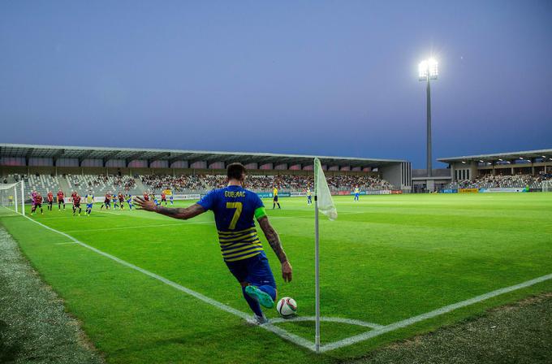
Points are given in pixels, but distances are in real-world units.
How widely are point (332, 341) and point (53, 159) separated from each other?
7155 cm

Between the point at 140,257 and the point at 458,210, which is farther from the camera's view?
the point at 458,210

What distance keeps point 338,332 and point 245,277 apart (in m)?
1.38

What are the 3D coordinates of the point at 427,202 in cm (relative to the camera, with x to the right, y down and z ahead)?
(1579, 216, 4106)

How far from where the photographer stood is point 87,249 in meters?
12.6

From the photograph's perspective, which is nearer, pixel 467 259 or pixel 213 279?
pixel 213 279

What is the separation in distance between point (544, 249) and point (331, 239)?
20.2ft

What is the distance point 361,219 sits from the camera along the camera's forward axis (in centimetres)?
2142

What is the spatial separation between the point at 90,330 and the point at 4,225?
2064 cm

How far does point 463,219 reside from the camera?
20078 mm

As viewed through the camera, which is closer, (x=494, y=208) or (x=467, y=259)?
(x=467, y=259)

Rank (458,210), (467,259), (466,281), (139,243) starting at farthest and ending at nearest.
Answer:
(458,210)
(139,243)
(467,259)
(466,281)

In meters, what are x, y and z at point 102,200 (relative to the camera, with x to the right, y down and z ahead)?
(-25.46, 2.68, 57.84)

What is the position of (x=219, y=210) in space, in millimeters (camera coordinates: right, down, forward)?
(-698, 356, 4871)

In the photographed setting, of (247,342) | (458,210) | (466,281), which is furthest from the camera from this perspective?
(458,210)

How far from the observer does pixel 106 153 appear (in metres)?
66.1

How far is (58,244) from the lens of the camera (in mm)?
13562

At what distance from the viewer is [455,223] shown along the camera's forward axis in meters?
18.5

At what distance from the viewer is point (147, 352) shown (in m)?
4.53

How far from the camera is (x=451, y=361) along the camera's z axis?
163 inches

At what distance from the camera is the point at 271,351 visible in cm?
446

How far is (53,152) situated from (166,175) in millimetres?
20117

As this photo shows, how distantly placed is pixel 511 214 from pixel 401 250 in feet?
49.4
